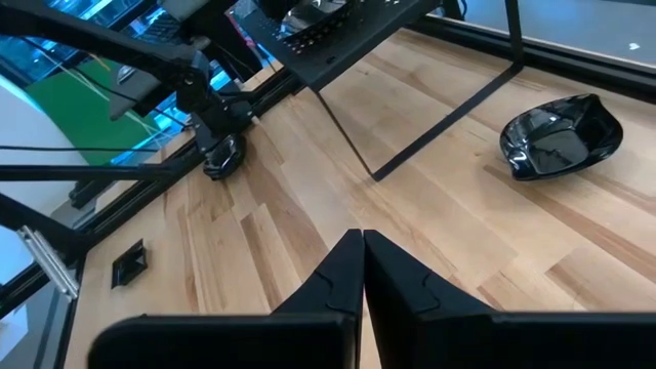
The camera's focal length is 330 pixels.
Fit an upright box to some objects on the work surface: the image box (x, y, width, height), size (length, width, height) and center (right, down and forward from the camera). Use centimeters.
1. black glossy bowl: [500, 94, 123, 86], [9.0, 6.6, 3.9], [20.6, -3.8, 29.3] cm

